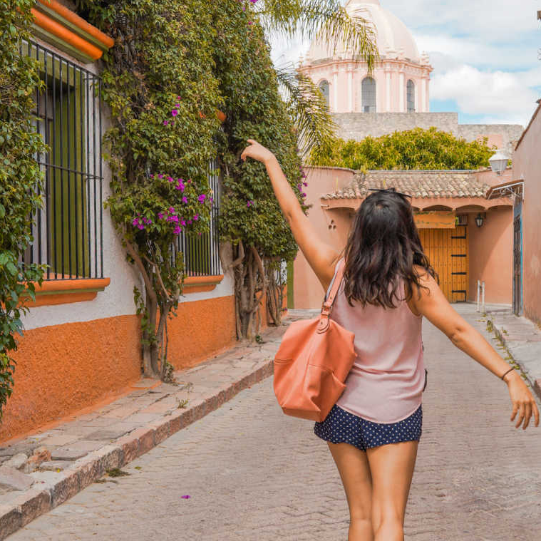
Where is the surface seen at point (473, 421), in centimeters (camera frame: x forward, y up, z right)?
(844, -146, 196)

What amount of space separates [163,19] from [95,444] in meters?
4.92

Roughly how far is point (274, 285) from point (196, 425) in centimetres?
1065

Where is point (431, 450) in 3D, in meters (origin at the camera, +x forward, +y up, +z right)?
(7.08, -1.45, 1.30)

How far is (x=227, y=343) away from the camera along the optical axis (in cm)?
1500

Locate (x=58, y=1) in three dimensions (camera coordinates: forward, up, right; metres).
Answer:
(8.65, 2.60, -2.05)

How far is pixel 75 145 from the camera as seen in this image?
28.7 feet

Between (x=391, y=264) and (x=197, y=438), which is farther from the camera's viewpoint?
(x=197, y=438)

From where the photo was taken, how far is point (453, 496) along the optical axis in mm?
5646

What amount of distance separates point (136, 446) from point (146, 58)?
4.51 m

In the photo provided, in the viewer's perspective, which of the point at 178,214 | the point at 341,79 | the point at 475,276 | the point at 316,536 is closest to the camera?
the point at 316,536

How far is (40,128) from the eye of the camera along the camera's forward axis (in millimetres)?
8438

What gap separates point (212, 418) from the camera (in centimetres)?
898

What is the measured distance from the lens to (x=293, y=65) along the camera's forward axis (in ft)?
56.5

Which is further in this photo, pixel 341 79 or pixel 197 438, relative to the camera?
pixel 341 79

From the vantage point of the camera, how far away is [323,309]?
3256 mm

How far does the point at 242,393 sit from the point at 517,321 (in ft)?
35.9

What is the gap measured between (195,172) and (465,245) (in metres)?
23.5

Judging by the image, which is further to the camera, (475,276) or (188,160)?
(475,276)

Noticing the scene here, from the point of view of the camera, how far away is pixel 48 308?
7.72m

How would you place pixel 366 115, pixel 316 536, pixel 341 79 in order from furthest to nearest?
pixel 341 79
pixel 366 115
pixel 316 536

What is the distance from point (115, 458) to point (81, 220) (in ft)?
9.64

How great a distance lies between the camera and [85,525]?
519cm
